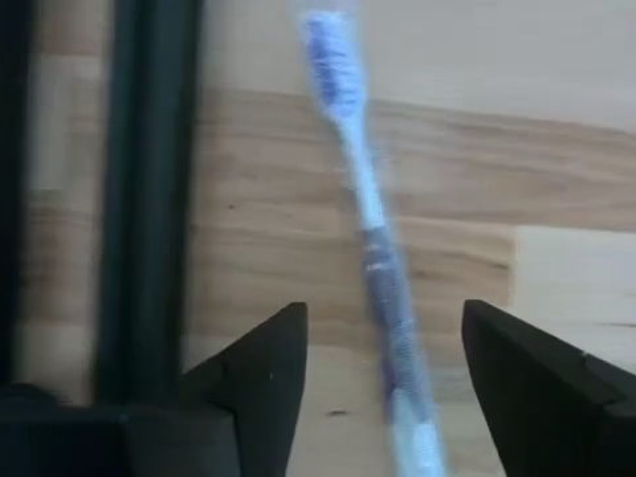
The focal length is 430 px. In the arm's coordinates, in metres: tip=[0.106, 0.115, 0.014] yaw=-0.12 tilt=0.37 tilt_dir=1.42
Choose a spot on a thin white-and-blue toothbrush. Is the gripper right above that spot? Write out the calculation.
Thin white-and-blue toothbrush: at (369, 239)
Going straight down, the gripper lands at: (382, 303)
Error right in the image ≈ -0.004 m
Error up in the image ≈ 0.021 m
Image right, in the arm's axes = (cos(yaw), sin(yaw)) = (cos(-0.12), sin(-0.12)) = (0.993, -0.120)
Image up, in the arm's axes = (-sin(yaw), cos(yaw)) = (0.120, 0.993)
Move = error right × image right + error up × image up = -0.004 × (0.993, -0.120) + 0.021 × (0.120, 0.993) = (-0.001, 0.021) m
Target = tip + move = (0.106, 0.115) + (-0.001, 0.021) = (0.105, 0.136) m
Distance to move = √((-0.001)² + 0.021²) = 0.021 m
Lined up (within 0.02 m)? 0.021 ≥ 0.02, so no
